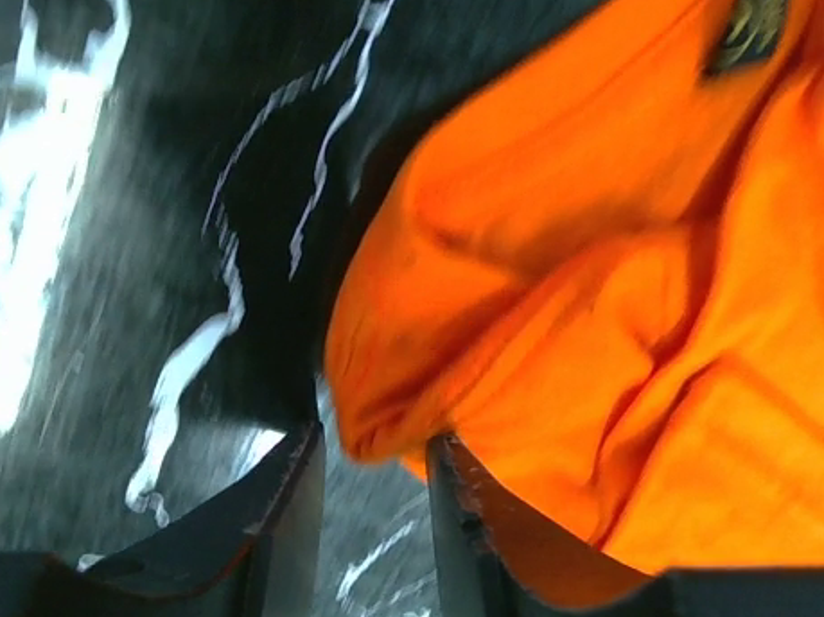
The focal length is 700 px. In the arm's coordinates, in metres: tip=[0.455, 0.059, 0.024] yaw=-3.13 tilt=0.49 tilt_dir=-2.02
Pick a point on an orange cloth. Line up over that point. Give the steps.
Orange cloth: at (663, 282)
Spot straight below the gripper: (375, 445)
Offset right in the picture ≈ 0.061 m
Offset up in the picture ≈ 0.033 m
Picture right, in the arm's axes = (cos(yaw), sin(yaw)) = (cos(-3.13), sin(-3.13)) = (-1.000, -0.012)
Picture up, in the arm's axes = (-sin(yaw), cos(yaw)) = (0.012, -1.000)
Move = offset right × picture right + offset up × picture up = 0.061 × (-1.000, -0.012) + 0.033 × (0.012, -1.000) = (-0.061, -0.034) m
New position = tip + move = (0.455, 0.059) + (-0.061, -0.034) = (0.394, 0.025) m
Distance to move = √((-0.061)² + (-0.034)²) = 0.070 m
Lined up before the move (within 0.02 m)? 0.070 ≥ 0.02, so no
